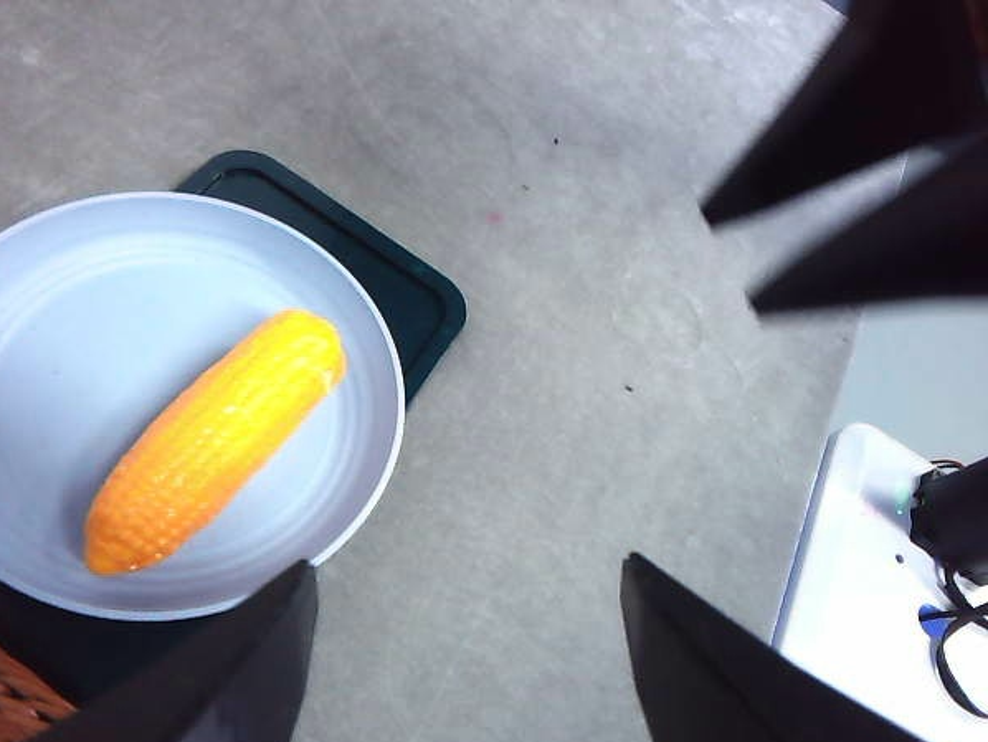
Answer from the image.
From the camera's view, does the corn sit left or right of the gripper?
left
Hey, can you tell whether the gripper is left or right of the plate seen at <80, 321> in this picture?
right
